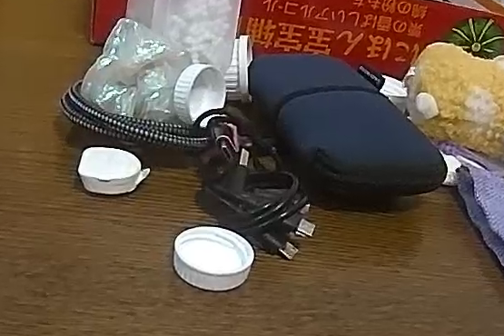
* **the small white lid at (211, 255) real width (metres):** 0.031
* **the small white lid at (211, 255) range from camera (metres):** 0.255
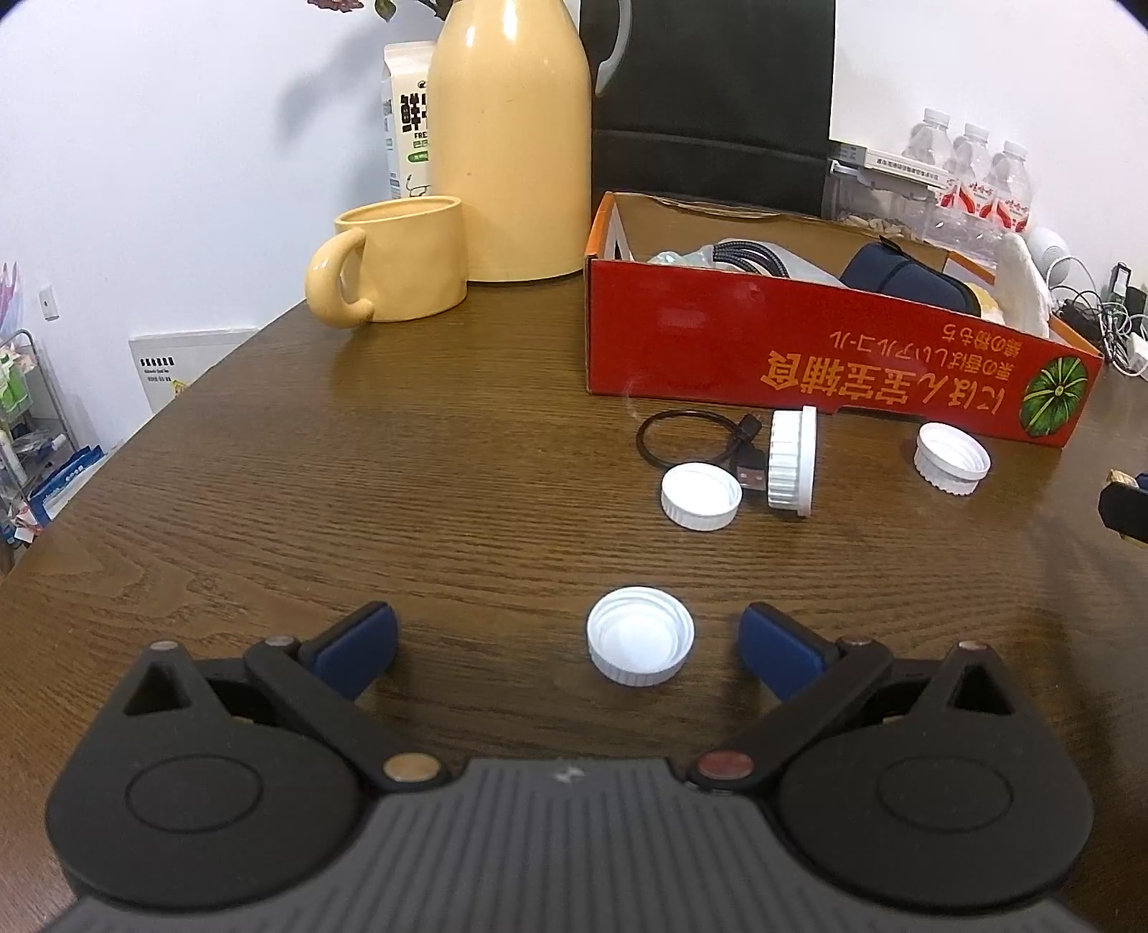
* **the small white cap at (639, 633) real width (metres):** 0.030
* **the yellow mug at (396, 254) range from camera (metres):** 0.326
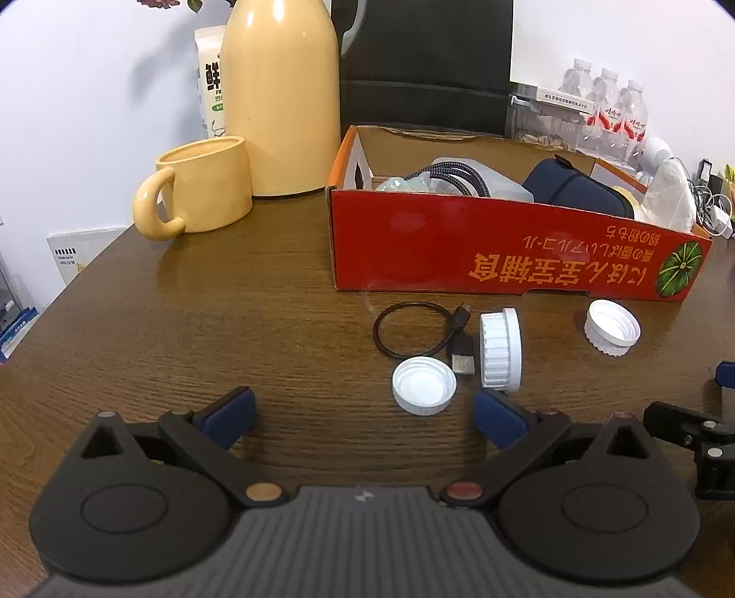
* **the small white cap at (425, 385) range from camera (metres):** 0.155
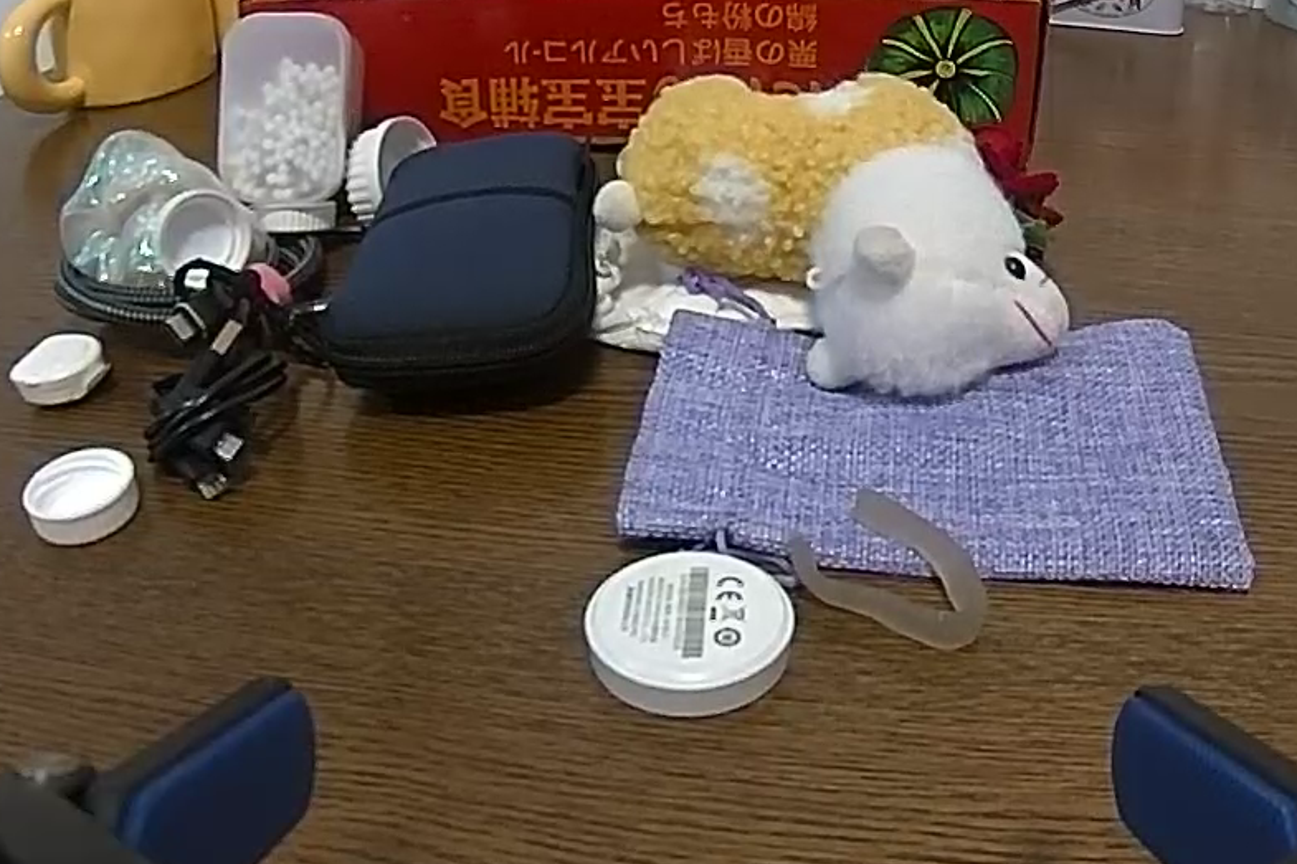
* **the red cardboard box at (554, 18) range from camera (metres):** 0.461
